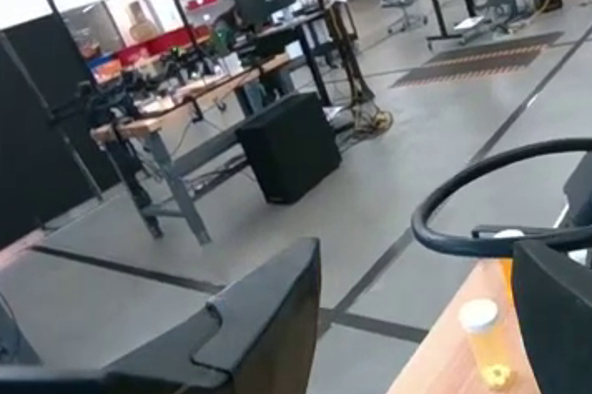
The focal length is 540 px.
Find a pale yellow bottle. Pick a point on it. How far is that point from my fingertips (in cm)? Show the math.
Where the fingertips would meet: pixel (427, 266), depth ≈ 11.0 cm
Pale yellow bottle: pixel (479, 311), depth ≈ 37.4 cm
Forward = object depth - fingertip depth = 37.4 - 11.0 = 26.4 cm
Right of the fingertips ≈ 6.1 cm
Down from the fingertips ≈ 7.8 cm
Total distance = √(forward² + right² + down²) = √(26.4² + 6.1² + 7.8²) = 28.2 cm
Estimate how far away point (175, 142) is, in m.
3.584
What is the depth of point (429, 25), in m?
6.205
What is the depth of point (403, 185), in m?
3.187
